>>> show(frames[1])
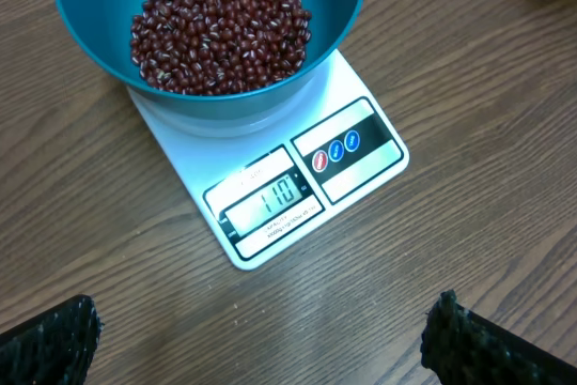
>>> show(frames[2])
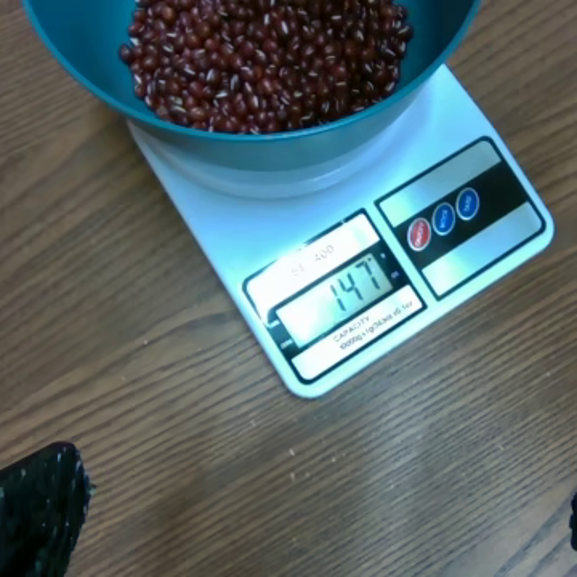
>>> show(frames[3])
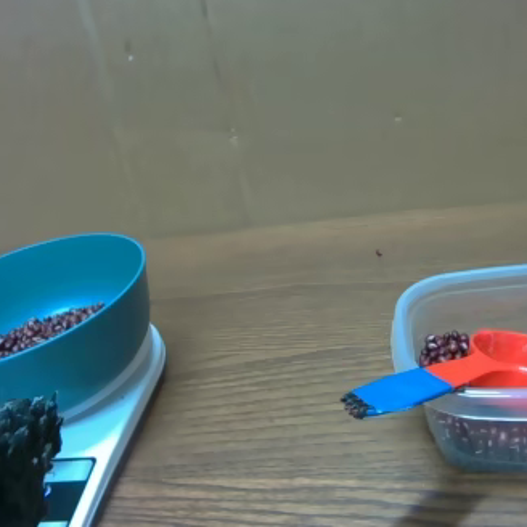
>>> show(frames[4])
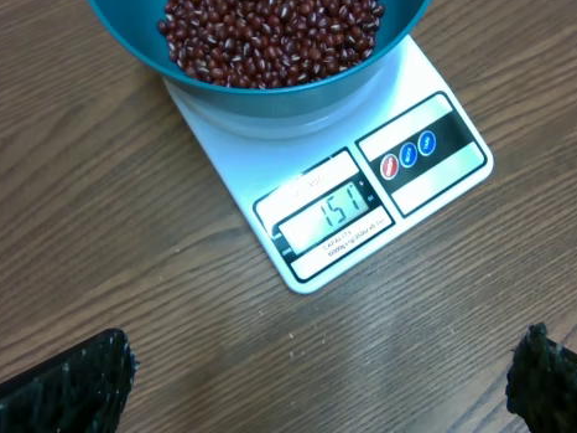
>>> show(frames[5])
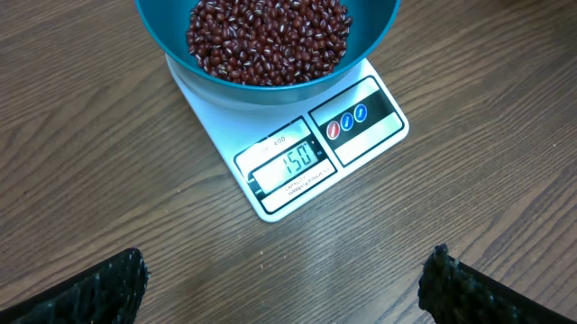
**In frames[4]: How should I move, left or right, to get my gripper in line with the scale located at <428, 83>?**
Easy: right.

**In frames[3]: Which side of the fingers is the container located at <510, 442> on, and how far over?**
Should be 10.0 cm to the right.

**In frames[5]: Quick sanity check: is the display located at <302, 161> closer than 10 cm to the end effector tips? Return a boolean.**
False

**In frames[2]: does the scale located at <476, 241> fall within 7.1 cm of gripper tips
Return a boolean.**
False

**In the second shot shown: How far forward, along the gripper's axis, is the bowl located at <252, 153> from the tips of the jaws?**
The bowl located at <252, 153> is 11.3 cm ahead.

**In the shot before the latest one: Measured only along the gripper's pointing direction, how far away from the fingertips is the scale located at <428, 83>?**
It's 19.5 cm.

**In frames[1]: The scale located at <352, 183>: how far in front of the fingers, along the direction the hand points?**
It's 15.5 cm.

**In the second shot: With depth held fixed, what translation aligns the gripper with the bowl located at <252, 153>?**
Move 3.1 cm to the left and 3.5 cm up.

